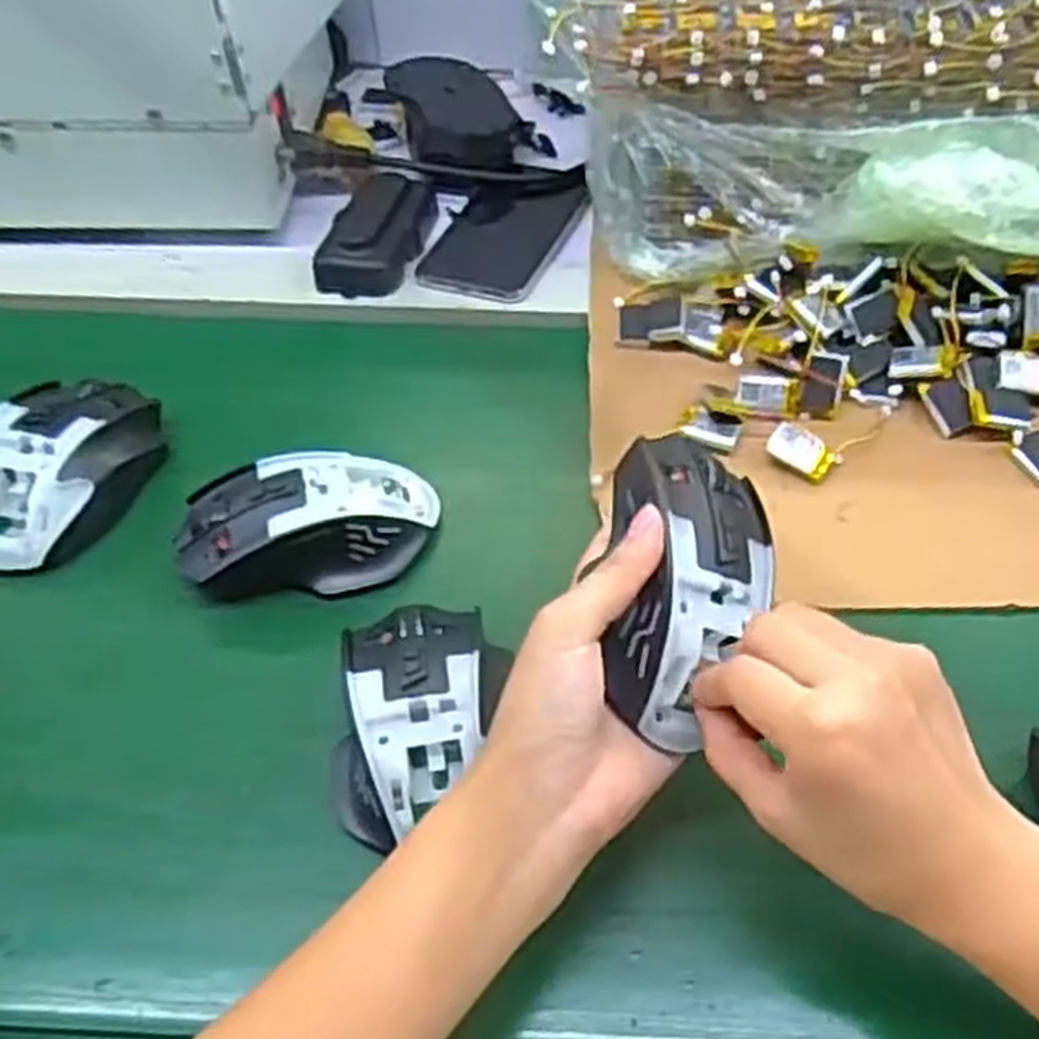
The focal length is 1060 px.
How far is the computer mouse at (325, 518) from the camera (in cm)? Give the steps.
Endpoints: (178, 530), (439, 522)
Physical span ≈ 12.0 cm
Span in the image = √((439 − 178)² + (530 − 522)²) = 261 px
Depth = focal length × physical span ÷ span in the image = 1060 × 12.0 ÷ 261 = 48.7 cm
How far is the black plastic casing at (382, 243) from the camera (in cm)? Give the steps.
Endpoints: (411, 176), (341, 298)
Physical span ≈ 8.5 cm
Span in the image = √((411 − 341)² + (298 − 176)²) = 141 px
Depth = focal length × physical span ÷ span in the image = 1060 × 8.5 ÷ 141 = 63.9 cm
